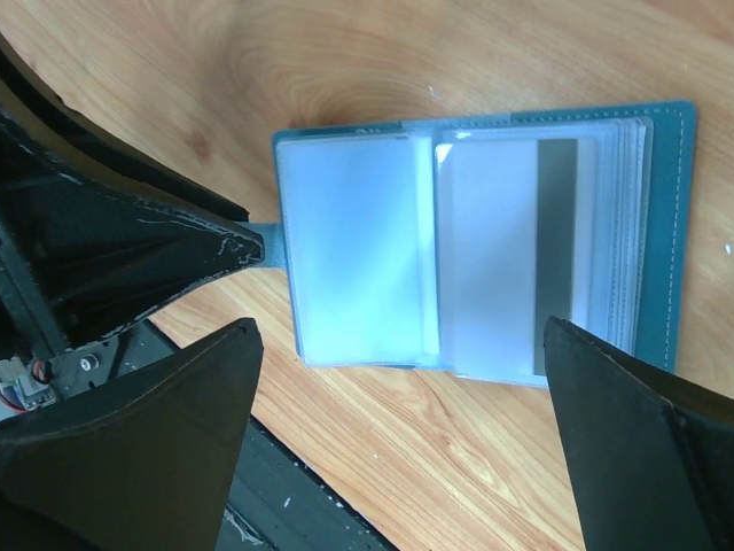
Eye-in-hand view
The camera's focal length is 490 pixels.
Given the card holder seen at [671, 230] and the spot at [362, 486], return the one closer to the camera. card holder seen at [671, 230]
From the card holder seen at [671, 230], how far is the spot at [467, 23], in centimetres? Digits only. 10.3
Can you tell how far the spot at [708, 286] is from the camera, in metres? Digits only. 0.159
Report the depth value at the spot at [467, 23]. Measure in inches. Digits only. 6.9
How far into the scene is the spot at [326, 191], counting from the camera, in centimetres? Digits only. 19.5
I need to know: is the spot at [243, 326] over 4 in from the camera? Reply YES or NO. YES
